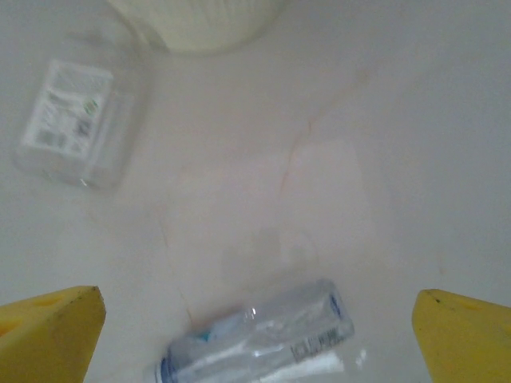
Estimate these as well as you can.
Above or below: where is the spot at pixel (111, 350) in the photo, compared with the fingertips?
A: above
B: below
B
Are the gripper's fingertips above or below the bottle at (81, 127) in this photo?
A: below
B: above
A
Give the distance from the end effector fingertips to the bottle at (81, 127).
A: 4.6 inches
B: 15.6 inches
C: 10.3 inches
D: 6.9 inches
C
